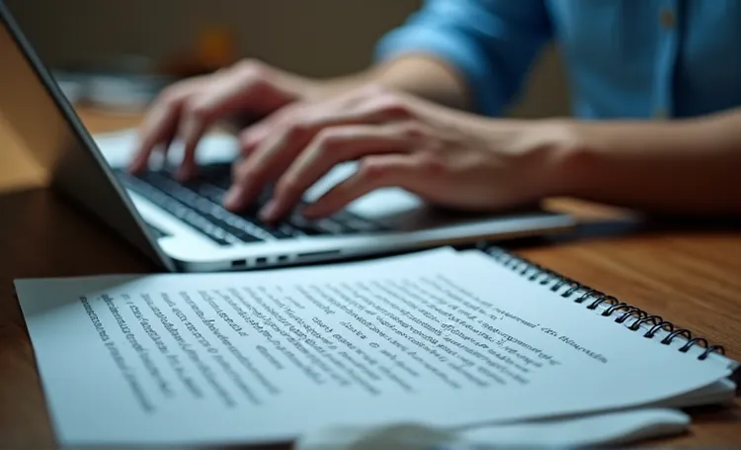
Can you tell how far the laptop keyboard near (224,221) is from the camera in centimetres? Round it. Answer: ~75 cm
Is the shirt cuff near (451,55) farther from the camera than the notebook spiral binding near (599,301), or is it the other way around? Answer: the shirt cuff
